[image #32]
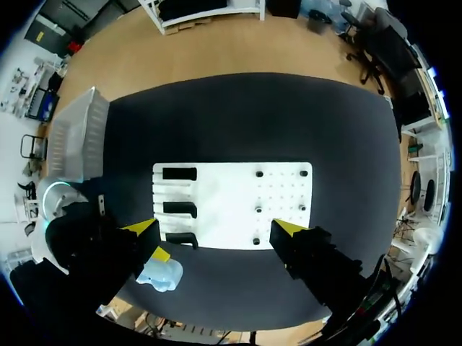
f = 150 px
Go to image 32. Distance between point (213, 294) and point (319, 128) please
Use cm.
~41.8 centimetres
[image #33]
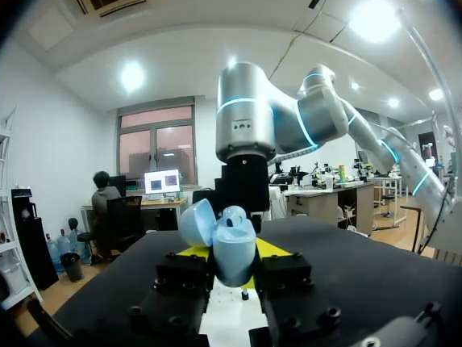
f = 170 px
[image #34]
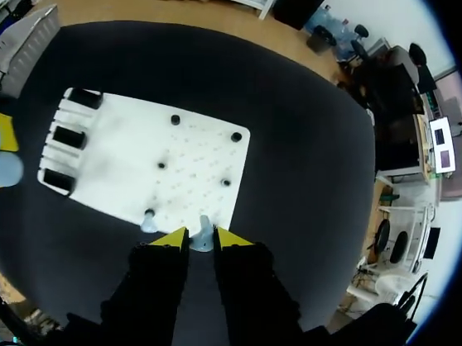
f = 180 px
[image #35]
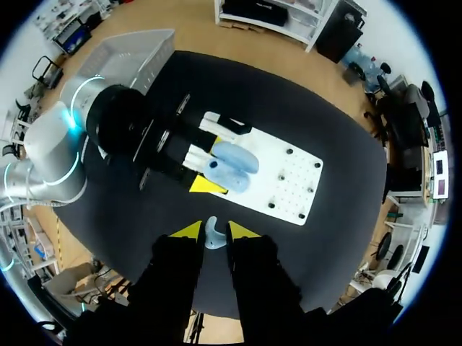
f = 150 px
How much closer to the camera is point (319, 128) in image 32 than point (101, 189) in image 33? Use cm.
123.7 centimetres
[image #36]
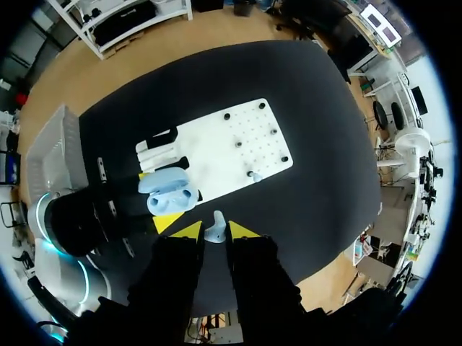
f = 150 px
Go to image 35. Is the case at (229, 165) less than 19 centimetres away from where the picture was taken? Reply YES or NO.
YES
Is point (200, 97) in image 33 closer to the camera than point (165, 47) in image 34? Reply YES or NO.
NO
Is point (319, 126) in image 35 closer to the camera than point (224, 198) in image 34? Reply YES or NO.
NO
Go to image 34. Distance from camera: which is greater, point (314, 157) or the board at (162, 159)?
Point (314, 157)
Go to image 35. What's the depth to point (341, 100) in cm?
~110.7 centimetres
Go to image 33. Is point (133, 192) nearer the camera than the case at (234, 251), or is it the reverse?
The case at (234, 251)
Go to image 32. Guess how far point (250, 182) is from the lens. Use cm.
~25.4 centimetres
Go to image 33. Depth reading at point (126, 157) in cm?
~282.2 centimetres
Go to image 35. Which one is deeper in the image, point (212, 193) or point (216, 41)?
Point (216, 41)
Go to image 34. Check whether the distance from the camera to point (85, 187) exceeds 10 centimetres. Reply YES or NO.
YES
